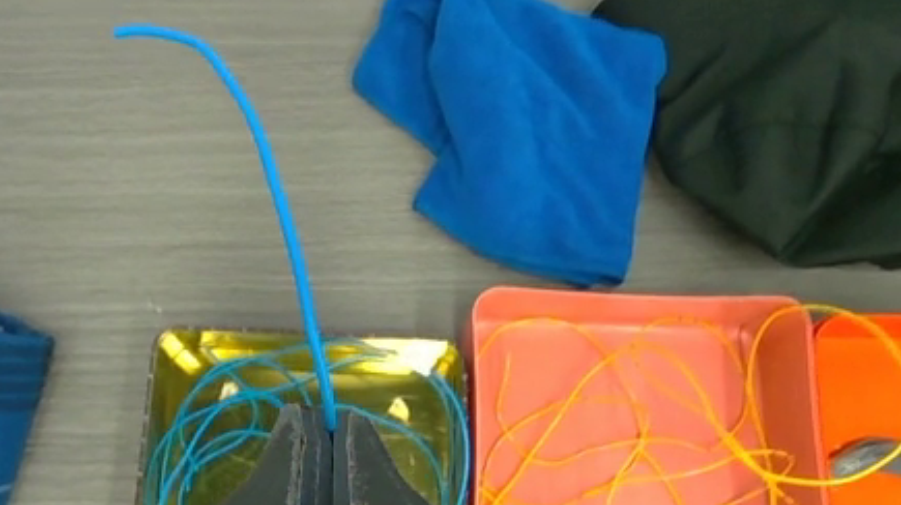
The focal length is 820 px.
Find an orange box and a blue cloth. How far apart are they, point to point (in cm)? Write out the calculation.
Orange box: at (638, 357), depth ≈ 48.8 cm
Blue cloth: at (527, 96), depth ≈ 47.4 cm
Offset in the image plane ≈ 16.8 cm
Depth offset = 48.8 − 47.4 = 1.4 cm
Distance = √(offset in the image plane² + depth offset²) = √(16.8² + 1.4²) = 16.9 cm
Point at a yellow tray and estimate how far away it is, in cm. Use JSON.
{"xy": [390, 385], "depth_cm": 48.0}
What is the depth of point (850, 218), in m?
0.450
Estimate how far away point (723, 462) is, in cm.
47.2
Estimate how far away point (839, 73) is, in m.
0.446
